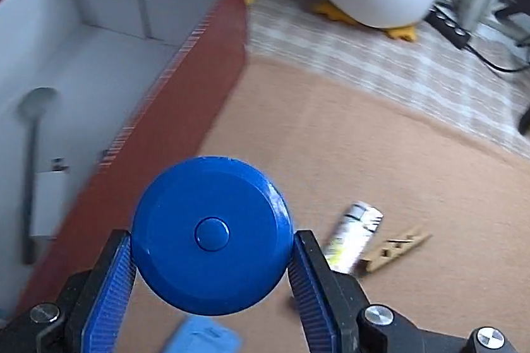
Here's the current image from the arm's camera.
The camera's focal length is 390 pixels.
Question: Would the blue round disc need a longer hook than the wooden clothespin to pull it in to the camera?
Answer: No

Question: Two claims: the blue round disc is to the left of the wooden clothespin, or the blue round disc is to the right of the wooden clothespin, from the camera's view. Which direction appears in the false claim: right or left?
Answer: Right

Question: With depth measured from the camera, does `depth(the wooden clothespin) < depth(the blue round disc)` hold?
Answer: No

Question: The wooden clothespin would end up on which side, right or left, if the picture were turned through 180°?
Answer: Left

